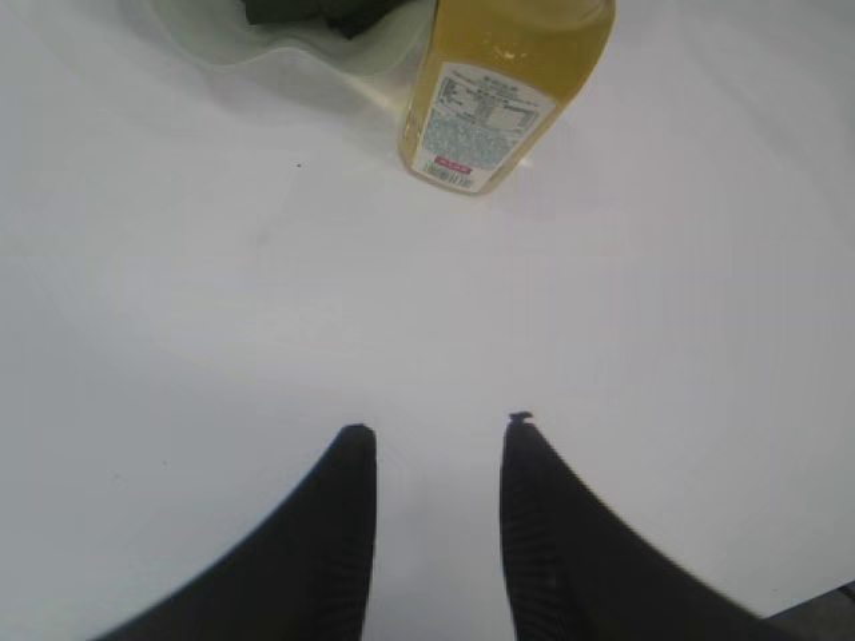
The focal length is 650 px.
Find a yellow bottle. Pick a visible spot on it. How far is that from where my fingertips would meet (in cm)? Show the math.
Where the fingertips would meet: pixel (440, 472), depth ~ 12.0 cm
Yellow bottle: pixel (501, 80), depth ~ 22.8 cm
Forward = object depth - fingertip depth = 22.8 - 12.0 = 10.8 cm
Right of the fingertips ~ 2.3 cm
Down from the fingertips ~ -10.7 cm
Total distance = sqrt(forward**2 + right**2 + down**2) = sqrt(10.8**2 + 2.3**2 + (-10.7)**2) = 15.4 cm
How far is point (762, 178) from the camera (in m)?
0.38
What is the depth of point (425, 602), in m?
0.32
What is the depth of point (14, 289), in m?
0.31
